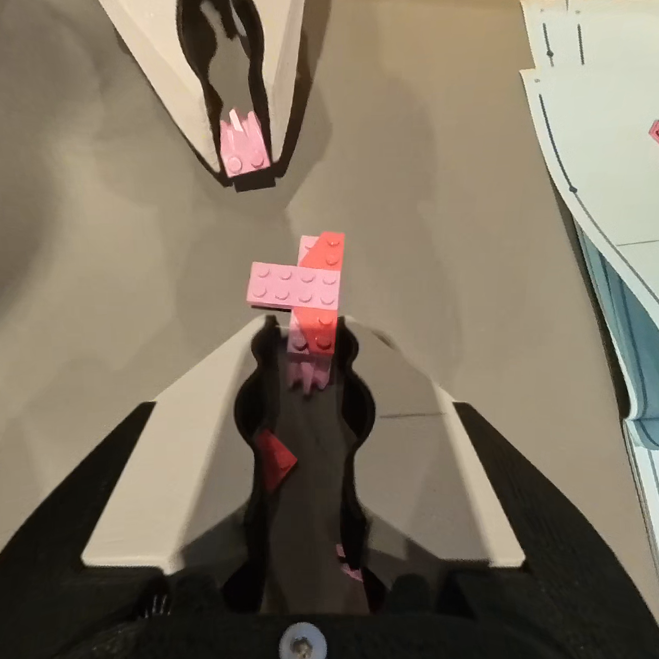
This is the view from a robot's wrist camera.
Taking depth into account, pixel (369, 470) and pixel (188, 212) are 13.0 cm apart.
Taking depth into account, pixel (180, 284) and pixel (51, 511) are 10.2 cm apart.
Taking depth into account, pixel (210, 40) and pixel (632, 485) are 24.4 cm apart.
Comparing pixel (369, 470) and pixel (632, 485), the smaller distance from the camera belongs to pixel (369, 470).
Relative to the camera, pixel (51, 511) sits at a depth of 6.6 cm.
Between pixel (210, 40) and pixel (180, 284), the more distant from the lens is pixel (210, 40).
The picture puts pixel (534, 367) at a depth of 16.1 cm.
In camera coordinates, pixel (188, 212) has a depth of 16.5 cm.
